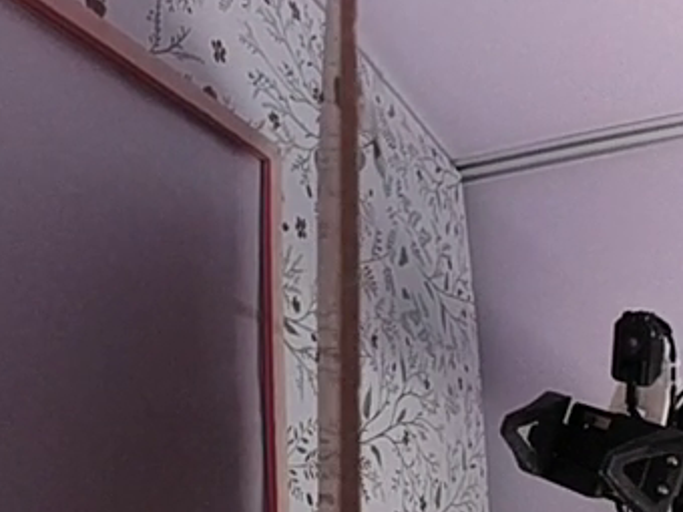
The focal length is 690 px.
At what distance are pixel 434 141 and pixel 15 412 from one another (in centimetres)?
74.8

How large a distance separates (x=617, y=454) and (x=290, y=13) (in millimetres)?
421

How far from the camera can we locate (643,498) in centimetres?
40.7

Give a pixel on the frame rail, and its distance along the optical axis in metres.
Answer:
(270, 382), 0.410 metres

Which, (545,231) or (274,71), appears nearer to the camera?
(274,71)

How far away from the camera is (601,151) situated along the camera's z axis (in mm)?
958

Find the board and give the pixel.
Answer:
(344, 181)

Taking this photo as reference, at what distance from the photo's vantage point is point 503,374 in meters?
0.948

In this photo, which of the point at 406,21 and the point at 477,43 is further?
the point at 477,43

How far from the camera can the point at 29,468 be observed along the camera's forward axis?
0.243 meters

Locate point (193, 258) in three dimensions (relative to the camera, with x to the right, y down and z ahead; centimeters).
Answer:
(-8.1, 0.1, 37.0)

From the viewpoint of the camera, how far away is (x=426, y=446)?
0.675 metres

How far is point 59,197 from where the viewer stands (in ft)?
0.942

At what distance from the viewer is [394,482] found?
1.905ft

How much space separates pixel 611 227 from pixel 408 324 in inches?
16.85

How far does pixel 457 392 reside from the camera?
79.7cm

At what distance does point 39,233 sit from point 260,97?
240 mm

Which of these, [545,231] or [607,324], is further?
[545,231]

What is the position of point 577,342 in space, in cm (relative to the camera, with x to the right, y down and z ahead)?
(33.2, 12.2, 92.0)
